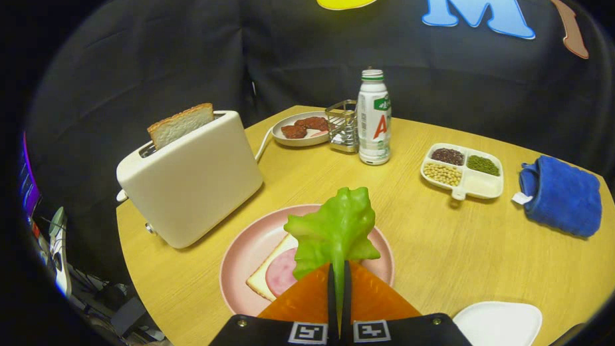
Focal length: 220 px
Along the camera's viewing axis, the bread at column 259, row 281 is 8.5 inches out.
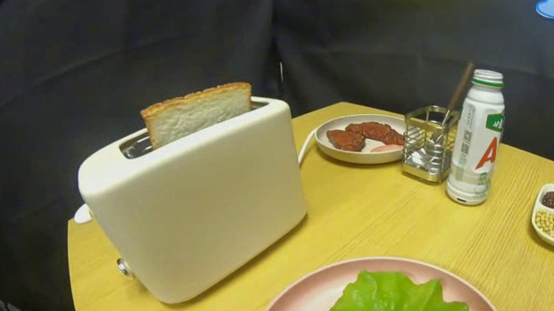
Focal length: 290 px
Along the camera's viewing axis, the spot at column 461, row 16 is 21.8 inches out.
